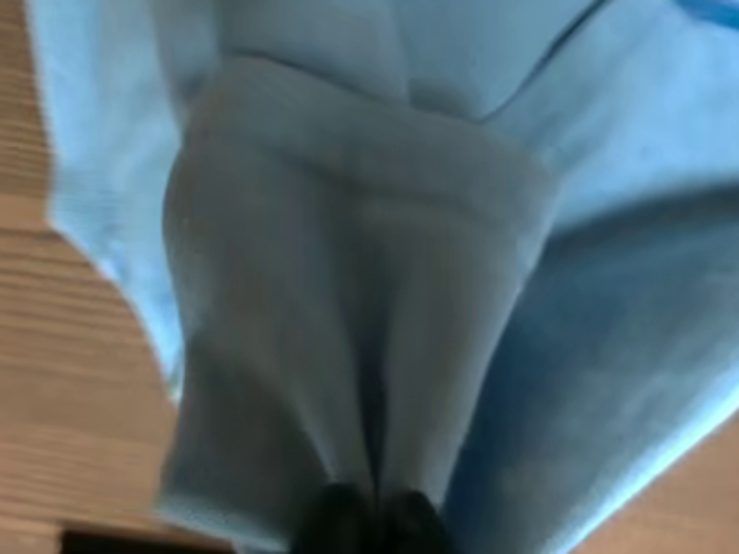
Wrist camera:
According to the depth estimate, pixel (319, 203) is 6.3 in from the camera.
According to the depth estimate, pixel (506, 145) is 6.9 in from the camera.
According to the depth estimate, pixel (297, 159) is 6.5 in from the camera.
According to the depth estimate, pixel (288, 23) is 6.4 in from the camera.
